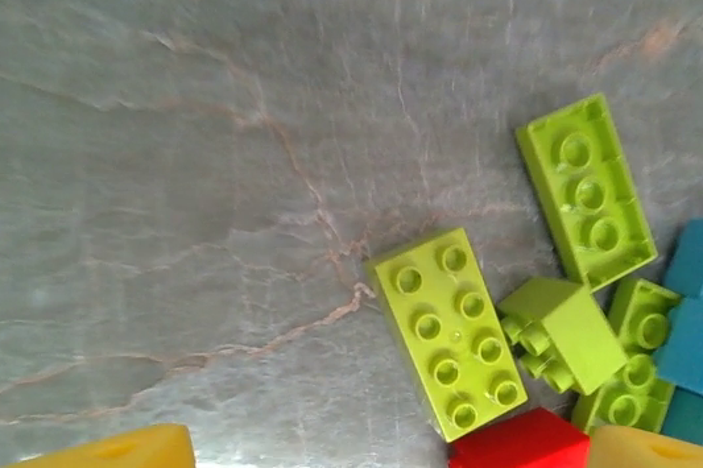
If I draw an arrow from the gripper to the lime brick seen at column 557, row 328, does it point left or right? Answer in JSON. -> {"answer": "right"}
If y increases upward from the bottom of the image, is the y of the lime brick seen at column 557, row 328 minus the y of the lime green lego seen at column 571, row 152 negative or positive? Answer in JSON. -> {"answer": "negative"}
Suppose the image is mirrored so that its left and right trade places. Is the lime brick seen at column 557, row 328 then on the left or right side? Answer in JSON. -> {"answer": "left"}
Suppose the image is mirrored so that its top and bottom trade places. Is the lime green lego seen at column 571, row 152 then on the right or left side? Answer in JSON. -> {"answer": "right"}
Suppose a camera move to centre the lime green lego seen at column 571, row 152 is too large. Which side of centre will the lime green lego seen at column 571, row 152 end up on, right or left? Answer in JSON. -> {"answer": "left"}
